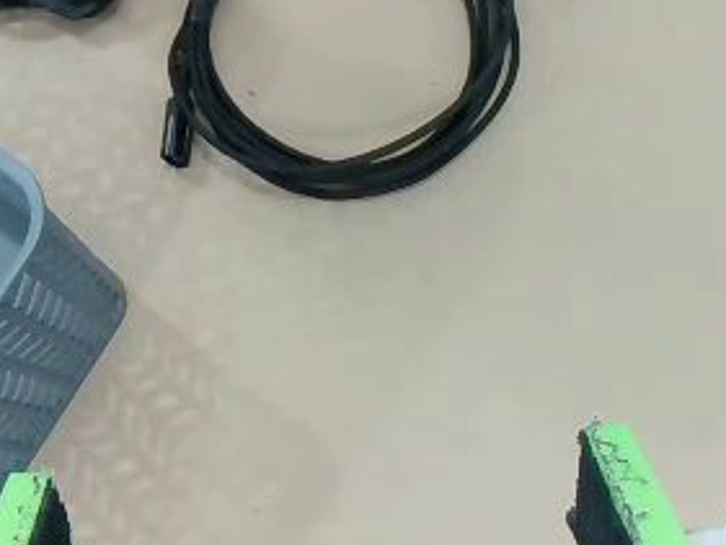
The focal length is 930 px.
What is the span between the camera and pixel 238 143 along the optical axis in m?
0.423

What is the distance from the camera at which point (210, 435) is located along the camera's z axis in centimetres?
40.5

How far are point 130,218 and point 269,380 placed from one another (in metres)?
0.103

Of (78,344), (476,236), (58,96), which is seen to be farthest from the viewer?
(58,96)

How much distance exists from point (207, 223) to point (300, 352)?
0.075 meters

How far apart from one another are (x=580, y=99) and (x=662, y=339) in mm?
120

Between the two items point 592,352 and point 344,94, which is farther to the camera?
point 344,94

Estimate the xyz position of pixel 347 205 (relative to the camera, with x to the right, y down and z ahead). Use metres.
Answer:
(-0.007, -0.031, 0.425)

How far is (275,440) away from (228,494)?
3.2cm

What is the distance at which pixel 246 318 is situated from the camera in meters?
0.416

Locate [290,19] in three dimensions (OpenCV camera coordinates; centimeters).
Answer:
(-3.6, -12.5, 44.9)

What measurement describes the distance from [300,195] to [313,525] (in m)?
0.150

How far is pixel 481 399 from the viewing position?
0.402 metres

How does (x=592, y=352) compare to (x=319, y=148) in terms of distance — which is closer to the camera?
(x=592, y=352)

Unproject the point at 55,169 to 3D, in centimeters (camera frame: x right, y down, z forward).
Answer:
(-15.1, -5.0, 43.9)

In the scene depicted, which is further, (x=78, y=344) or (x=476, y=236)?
(x=476, y=236)

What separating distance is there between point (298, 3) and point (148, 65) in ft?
0.267

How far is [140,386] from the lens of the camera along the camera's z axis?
0.412m

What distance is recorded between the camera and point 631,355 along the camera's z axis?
402 mm

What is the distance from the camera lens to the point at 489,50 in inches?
16.63

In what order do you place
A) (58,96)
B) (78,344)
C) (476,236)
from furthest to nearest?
(58,96) > (476,236) > (78,344)

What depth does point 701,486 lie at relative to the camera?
387 millimetres

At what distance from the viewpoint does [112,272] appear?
0.397 meters
